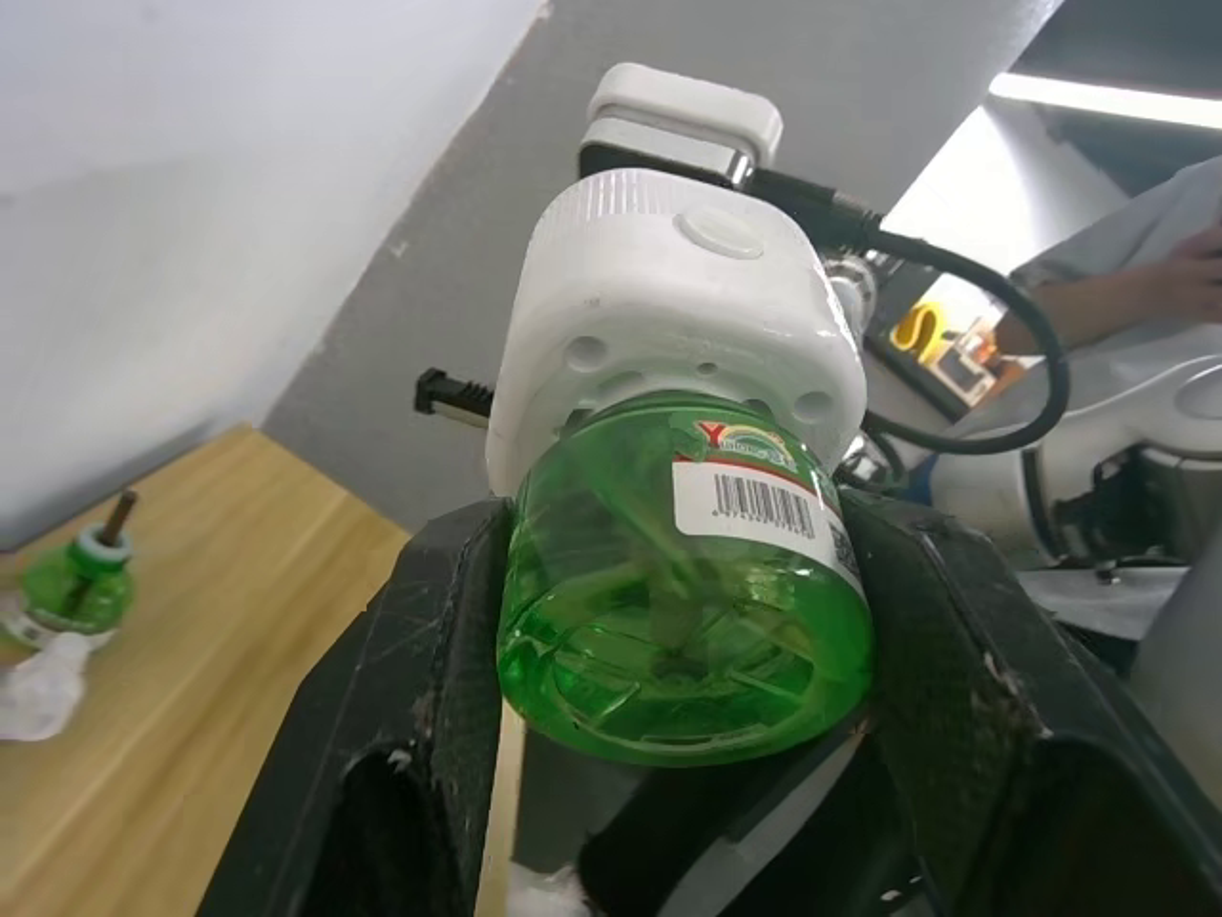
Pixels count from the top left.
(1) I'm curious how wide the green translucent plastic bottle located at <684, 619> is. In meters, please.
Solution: Around 0.037 m, I'd say.
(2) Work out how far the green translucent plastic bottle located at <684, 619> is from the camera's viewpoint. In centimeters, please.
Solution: About 7.7 cm from the camera.
